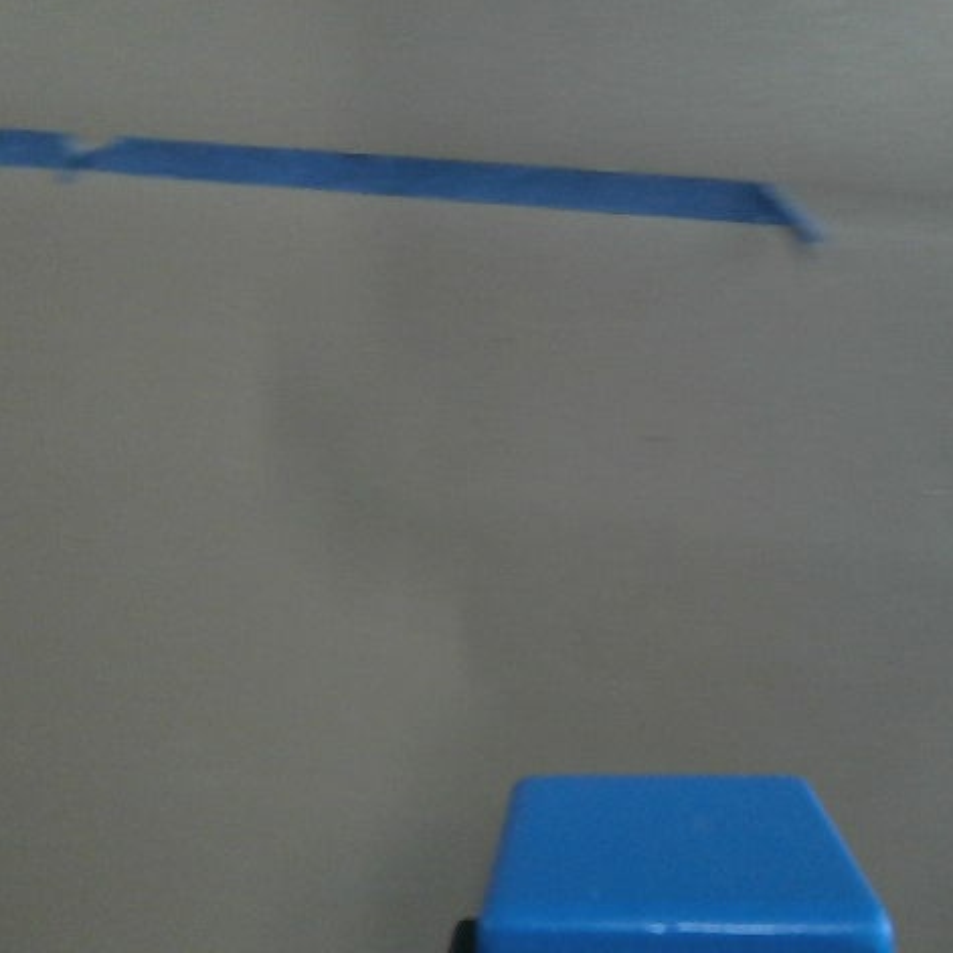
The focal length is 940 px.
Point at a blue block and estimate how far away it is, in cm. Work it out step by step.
Position in the image: (614, 862)
Edge pixels: (496, 864), (854, 864)
Size in the image = 854 - 496 = 358 px
Actual size ~ 4.8 cm
Distance from the camera = focal length * actual size / size in the image = 940 * 4.8 / 358 = 12.6 cm
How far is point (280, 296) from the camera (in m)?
0.238
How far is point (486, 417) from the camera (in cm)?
23.3
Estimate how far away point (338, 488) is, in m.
0.238
